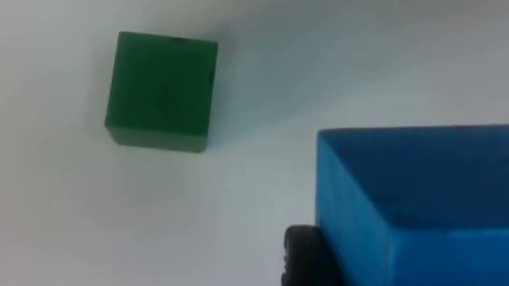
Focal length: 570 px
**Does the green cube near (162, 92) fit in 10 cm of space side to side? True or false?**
true

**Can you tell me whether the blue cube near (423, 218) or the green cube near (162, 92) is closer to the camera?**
blue cube

